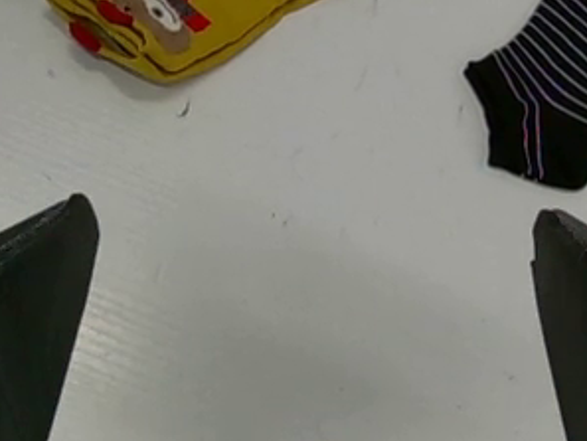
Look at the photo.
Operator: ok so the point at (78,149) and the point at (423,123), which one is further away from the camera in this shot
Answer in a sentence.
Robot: From the camera's viewpoint, the farther of the point at (78,149) and the point at (423,123) is the point at (423,123).
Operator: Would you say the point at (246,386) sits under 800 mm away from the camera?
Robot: yep
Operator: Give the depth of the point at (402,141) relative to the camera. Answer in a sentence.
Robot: The distance between the lens and the point at (402,141) is 443 mm.
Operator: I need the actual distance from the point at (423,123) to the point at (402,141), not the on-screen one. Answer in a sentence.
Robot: The distance separating the point at (423,123) and the point at (402,141) is roughly 20 mm.
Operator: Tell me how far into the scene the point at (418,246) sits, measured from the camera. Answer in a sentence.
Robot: Looking through the camera, the point at (418,246) is about 427 mm away.
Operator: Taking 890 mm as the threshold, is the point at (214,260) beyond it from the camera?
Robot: nope
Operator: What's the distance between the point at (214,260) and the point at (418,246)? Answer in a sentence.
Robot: The distance separating the point at (214,260) and the point at (418,246) is roughly 113 mm.
